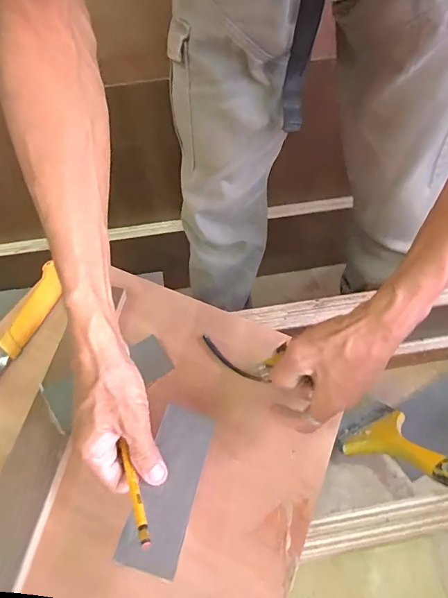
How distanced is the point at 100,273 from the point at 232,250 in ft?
1.01

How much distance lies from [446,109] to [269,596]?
0.50 metres

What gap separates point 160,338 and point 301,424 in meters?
0.19

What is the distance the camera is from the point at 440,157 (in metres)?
0.47

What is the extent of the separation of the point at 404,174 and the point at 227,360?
11.86 inches

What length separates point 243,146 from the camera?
0.50 m

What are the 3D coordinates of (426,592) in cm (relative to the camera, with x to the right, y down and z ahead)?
(24.1, 34.9, 48.0)

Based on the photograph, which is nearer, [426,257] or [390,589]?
[426,257]

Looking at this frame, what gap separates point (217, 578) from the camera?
342 millimetres

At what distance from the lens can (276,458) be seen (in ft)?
1.32

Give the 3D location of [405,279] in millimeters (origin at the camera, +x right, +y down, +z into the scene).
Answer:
(128, -14, 284)

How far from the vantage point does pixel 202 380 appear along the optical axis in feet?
1.48

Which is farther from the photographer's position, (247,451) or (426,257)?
(247,451)

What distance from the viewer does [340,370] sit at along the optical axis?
0.32m

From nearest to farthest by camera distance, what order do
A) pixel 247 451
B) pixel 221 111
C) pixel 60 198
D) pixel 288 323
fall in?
pixel 60 198 → pixel 247 451 → pixel 221 111 → pixel 288 323

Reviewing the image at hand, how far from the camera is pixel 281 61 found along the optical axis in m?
0.44

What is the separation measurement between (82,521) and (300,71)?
509 millimetres

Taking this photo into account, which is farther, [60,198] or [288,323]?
[288,323]

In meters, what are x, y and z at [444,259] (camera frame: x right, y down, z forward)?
(0.146, -0.026, 0.268)

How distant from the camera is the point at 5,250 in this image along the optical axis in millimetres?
912

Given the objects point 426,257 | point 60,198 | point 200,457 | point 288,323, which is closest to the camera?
point 426,257

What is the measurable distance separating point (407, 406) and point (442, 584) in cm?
22.0

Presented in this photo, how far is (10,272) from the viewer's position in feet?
3.95
